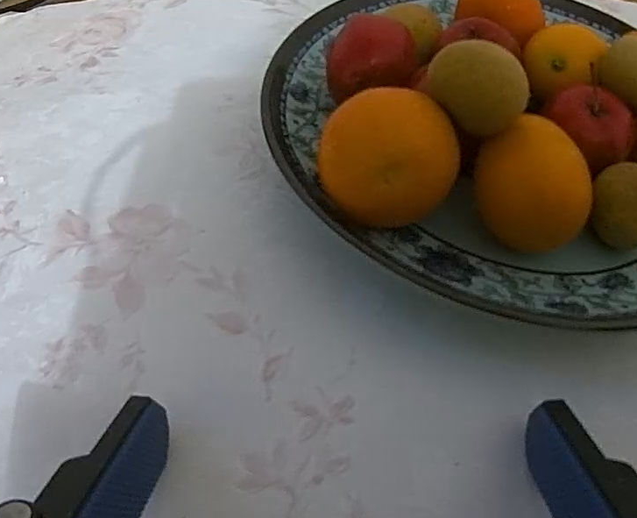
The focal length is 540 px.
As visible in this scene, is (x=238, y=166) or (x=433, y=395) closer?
(x=433, y=395)

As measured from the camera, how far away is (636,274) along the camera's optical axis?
5.11 inches

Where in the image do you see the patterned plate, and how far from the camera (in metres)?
[541, 289], 0.128 metres

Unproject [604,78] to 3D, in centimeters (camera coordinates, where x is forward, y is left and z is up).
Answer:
(14.1, -8.6, 5.5)

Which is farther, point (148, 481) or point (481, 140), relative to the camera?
point (481, 140)

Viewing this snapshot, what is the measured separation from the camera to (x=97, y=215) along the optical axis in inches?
6.33

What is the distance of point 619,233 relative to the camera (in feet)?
0.423

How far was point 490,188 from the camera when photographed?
12.8 centimetres

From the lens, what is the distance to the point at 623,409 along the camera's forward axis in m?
0.116

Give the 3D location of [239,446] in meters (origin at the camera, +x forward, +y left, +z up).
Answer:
(0.116, 0.018, -0.042)

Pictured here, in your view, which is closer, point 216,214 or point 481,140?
point 481,140

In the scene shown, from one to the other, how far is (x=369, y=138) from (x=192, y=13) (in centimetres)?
17.9

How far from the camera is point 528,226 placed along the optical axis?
0.411 ft

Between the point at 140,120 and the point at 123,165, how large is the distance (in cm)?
2.5

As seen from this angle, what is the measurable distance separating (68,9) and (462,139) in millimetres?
260

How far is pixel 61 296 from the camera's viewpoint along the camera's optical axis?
0.142 m

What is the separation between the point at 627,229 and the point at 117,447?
0.132m

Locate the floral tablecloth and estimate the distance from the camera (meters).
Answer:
(16, 276), 0.147 meters

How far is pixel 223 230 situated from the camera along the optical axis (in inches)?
6.08
